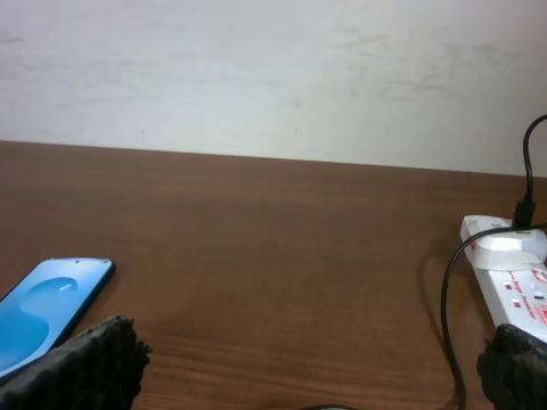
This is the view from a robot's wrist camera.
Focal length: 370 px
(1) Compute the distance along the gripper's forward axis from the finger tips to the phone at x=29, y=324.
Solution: Around 15.6 cm to go.
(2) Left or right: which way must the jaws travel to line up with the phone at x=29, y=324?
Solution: Left, I think.
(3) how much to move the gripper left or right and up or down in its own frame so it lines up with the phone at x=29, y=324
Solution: It's 23.3 cm left and 14.1 cm down.
